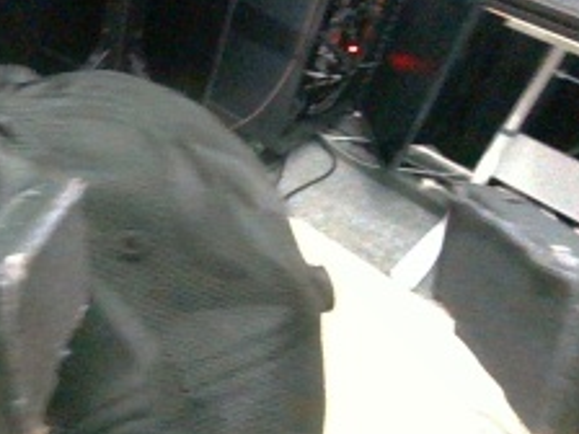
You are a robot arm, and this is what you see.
What's the range from the camera to the dark fabric at (177, 311)?
A: 0.136 metres B: 0.097 metres
A
Compute the depth difference, pixel (40, 11) minus pixel (153, 254).
A: 2.007 metres B: 1.178 metres C: 5.829 metres D: 3.421 metres
B
What's the distance from my viewpoint to pixel (288, 355)?
A: 0.064 metres B: 0.097 metres C: 0.146 metres
C
Work out how far pixel (228, 313) is from the camera's viewpoint.
A: 0.028 metres B: 0.048 metres C: 0.141 metres D: 0.082 metres
C
Which is further into the scene, pixel (339, 259) or pixel (29, 231)?
A: pixel (339, 259) B: pixel (29, 231)
A
How far off is pixel (29, 231) from the dark fabric at (177, 311)?
A: 0.068 metres B: 0.037 metres
A
What's the range from the camera to pixel (484, 68)?
A: 0.957 metres B: 1.873 metres
B
what's the real distance pixel (40, 11) to pixel (228, 313)
A: 0.921 metres B: 1.422 metres C: 0.597 metres D: 0.387 metres
B
